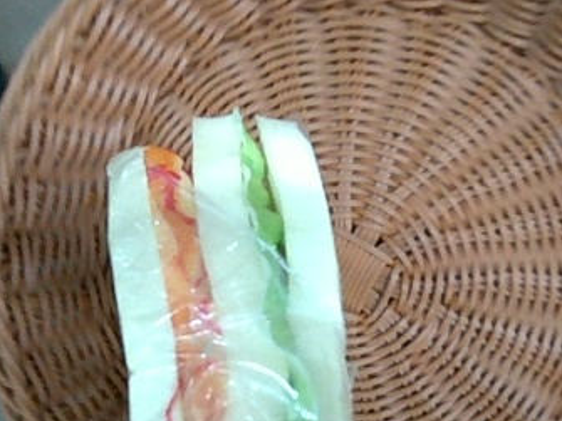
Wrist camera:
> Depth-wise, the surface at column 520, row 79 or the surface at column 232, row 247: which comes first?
The surface at column 232, row 247, I think.
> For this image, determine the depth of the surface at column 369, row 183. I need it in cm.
It's roughly 26.6 centimeters from the lens.
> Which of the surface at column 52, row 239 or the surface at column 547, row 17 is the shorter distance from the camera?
The surface at column 547, row 17, it seems.
